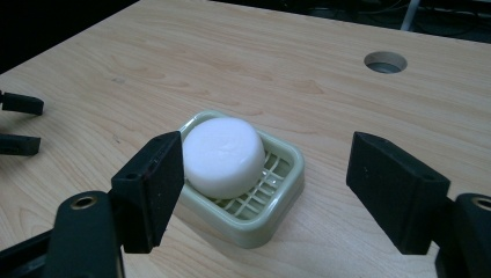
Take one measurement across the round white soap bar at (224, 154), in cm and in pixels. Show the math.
Actual size ≈ 6.5 cm
Opposite edges: (224, 118), (224, 198)
Apparent size = 198 - 118 = 80 px
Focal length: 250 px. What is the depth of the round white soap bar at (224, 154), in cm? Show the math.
Distance from the camera = focal length * actual size / apparent size = 250 * 6.5 / 80 = 20.3 cm
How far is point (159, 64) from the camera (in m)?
0.389
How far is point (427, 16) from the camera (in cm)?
162.9
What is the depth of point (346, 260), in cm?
17.9
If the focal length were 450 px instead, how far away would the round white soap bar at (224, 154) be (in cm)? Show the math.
Distance from the camera = focal length * actual size / apparent size = 450 * 6.5 / 80 = 36.6 cm
